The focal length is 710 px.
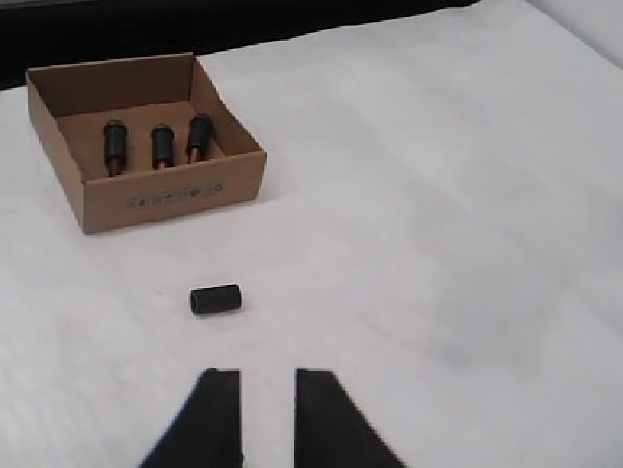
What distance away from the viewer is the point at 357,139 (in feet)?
2.287

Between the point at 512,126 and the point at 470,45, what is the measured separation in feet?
0.526

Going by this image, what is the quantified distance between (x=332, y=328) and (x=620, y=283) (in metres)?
0.270

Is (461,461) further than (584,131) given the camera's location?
No

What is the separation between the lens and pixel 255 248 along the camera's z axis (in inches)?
22.17

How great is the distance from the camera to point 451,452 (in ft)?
1.562

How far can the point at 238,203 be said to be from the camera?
593 millimetres

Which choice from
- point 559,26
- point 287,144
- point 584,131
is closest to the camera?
point 287,144

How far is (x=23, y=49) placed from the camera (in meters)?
0.654

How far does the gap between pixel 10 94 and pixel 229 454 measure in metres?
0.605

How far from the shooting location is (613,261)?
65.2 centimetres

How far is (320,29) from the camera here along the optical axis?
847 mm

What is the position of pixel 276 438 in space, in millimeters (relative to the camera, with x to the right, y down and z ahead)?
(-23, 129, 451)

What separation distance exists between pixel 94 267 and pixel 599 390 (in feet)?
1.239

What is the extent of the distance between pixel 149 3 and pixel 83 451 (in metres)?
0.453

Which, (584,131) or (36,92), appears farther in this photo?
(584,131)

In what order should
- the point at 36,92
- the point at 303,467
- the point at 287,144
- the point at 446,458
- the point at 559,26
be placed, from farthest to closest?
the point at 559,26, the point at 287,144, the point at 36,92, the point at 446,458, the point at 303,467

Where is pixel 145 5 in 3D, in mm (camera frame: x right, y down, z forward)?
(-163, -225, 694)

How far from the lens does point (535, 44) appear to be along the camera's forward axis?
2.936 feet

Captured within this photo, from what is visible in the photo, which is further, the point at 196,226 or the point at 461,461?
the point at 196,226

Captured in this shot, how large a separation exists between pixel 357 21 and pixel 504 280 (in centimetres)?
40.9

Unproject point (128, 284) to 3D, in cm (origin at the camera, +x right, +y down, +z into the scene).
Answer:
(-13.2, 3.6, 50.6)

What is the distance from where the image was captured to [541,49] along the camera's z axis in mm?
891
